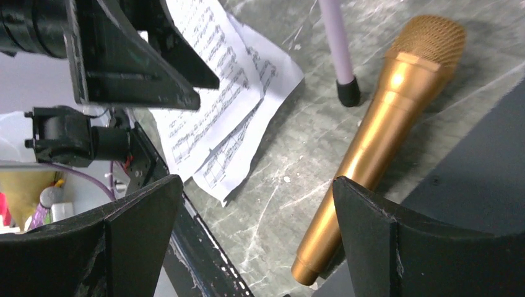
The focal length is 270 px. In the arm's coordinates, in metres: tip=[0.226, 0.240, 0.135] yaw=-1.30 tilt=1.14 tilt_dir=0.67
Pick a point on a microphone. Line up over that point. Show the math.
Microphone: pixel (423, 54)
Where the gripper would land: (349, 180)
Error right in the image ≈ 0.073 m
Error up in the image ≈ 0.081 m
Image right, in the arm's axes = (cos(yaw), sin(yaw)) = (cos(-1.30), sin(-1.30)) = (0.267, -0.964)
Image up, in the arm's axes = (-sin(yaw), cos(yaw)) = (0.964, 0.267)
Move = error right · image right + error up · image up = 0.073 · (0.267, -0.964) + 0.081 · (0.964, 0.267) = (0.098, -0.049) m
Goal = tip + move = (0.226, 0.240) + (0.098, -0.049) = (0.324, 0.191) m
Distance to move = √(0.098² + (-0.049)²) = 0.110 m
Lined up already (within 0.02 m)? 0.110 ≥ 0.02, so no
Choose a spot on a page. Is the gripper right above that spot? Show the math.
Page: pixel (194, 131)
Where the gripper would land: (349, 180)
Error right in the image ≈ -0.234 m
Error up in the image ≈ 0.072 m
Image right, in the arm's axes = (cos(yaw), sin(yaw)) = (cos(-1.30), sin(-1.30)) = (0.267, -0.964)
Image up, in the arm's axes = (-sin(yaw), cos(yaw)) = (0.964, 0.267)
Move = error right · image right + error up · image up = -0.234 · (0.267, -0.964) + 0.072 · (0.964, 0.267) = (0.007, 0.245) m
Goal = tip + move = (0.226, 0.240) + (0.007, 0.245) = (0.233, 0.485) m
Distance to move = √(0.007² + 0.245²) = 0.245 m
Lined up (within 0.02 m)? 0.245 ≥ 0.02, so no
